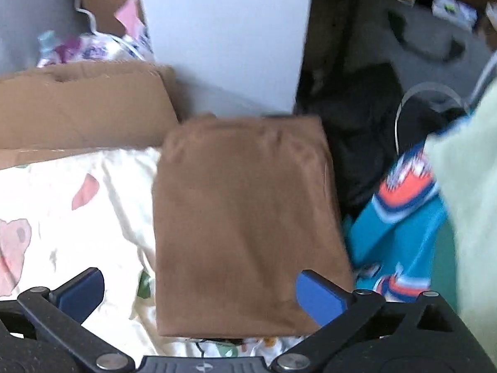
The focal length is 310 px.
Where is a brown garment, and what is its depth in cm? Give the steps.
Location: (246, 208)
Opposite edges: (154, 229), (338, 223)
Apparent size = sqrt((338 - 154)^2 + (229 - 223)^2) = 184 px
Physical size: about 27.3 cm
Depth = focal length * physical size / apparent size = 310 * 27.3 / 184 = 46.0 cm
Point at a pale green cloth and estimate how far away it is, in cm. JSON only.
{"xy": [473, 171], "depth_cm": 18.6}
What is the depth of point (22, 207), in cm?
59.0
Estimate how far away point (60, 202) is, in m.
0.586
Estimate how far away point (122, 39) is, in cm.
51.6
